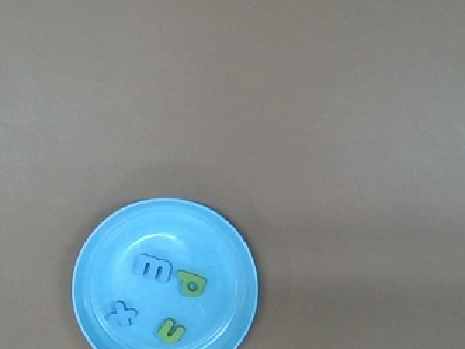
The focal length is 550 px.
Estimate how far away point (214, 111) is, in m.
0.601
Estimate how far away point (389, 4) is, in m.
0.603
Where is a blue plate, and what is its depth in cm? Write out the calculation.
Pixel: (166, 277)
Endpoints: (72, 289), (257, 289)
Apparent span = 257 − 72 = 185 px
Actual span ≈ 20.0 cm
Depth = focal length × actual span / apparent span = 550 × 20.0 / 185 = 59.5 cm
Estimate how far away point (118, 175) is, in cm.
60.1
